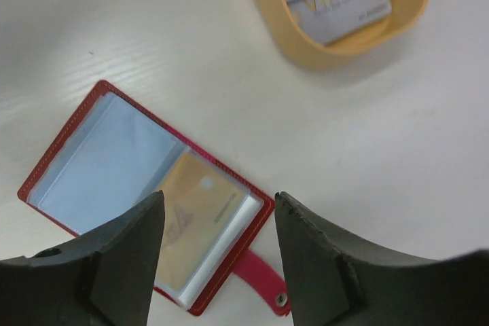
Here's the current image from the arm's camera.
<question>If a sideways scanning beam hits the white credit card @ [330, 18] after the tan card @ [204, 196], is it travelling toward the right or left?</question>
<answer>right</answer>
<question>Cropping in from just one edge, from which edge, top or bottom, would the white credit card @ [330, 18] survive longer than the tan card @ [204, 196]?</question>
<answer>bottom</answer>
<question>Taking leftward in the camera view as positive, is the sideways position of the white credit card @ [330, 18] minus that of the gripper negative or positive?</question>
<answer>negative</answer>
